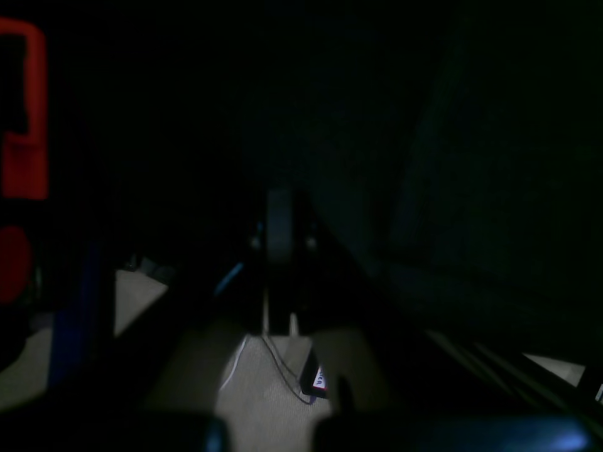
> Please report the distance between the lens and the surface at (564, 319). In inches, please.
6.7 inches.
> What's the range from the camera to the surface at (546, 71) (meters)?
0.146 meters.
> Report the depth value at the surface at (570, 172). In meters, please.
0.156 meters.
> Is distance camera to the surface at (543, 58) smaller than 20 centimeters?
Yes.
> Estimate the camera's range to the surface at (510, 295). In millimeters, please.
161 millimeters.
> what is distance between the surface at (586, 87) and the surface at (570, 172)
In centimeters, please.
3.6 centimeters.
